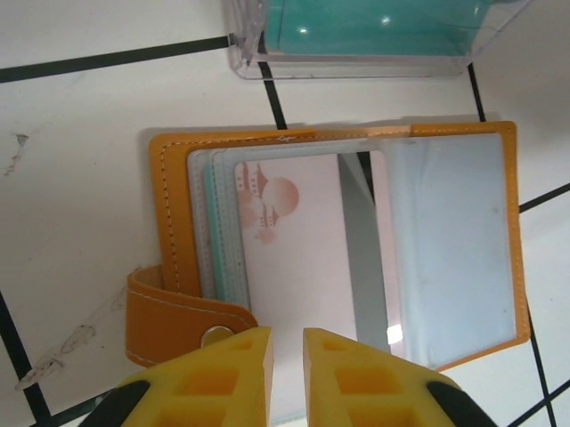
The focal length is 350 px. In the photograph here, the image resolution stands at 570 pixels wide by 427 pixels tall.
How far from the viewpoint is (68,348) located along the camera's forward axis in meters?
0.105

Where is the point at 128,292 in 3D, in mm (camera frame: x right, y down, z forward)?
(-43, 21, 98)

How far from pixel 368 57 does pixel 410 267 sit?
83mm

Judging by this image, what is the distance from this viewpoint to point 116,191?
109 millimetres

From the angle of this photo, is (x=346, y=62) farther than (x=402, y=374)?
Yes

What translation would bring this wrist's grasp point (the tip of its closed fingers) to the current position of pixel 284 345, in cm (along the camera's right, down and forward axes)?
(-0.1, 1.0, 2.7)

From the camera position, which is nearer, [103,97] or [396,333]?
[103,97]

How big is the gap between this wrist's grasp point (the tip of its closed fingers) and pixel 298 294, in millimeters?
29

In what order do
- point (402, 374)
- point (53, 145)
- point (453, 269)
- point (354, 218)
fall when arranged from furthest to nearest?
point (453, 269), point (354, 218), point (53, 145), point (402, 374)

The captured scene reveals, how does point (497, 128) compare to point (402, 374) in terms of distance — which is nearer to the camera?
point (402, 374)

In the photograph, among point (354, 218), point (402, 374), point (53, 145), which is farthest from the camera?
point (354, 218)

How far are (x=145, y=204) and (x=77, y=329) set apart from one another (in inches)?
1.69

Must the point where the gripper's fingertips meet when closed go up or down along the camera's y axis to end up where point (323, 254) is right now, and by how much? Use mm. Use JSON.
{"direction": "up", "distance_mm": 21}

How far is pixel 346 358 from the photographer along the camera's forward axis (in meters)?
0.073

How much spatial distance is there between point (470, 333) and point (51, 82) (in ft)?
0.599

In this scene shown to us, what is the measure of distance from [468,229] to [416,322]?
0.155 ft

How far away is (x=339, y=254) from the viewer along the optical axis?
0.125m

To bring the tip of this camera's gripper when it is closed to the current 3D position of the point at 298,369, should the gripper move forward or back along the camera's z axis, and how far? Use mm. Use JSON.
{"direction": "forward", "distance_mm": 28}

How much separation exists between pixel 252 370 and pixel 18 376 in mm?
79

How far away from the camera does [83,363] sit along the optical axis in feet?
0.349

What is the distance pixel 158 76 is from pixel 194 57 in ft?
0.046

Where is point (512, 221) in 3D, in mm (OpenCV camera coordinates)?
(107, 3, 163)

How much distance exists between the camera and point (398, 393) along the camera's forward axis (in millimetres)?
62

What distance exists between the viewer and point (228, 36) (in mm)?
121

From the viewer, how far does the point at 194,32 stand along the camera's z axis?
0.118 meters

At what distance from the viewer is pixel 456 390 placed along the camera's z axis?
0.201 feet

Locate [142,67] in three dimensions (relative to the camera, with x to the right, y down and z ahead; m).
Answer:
(-0.045, -0.048, 0.112)
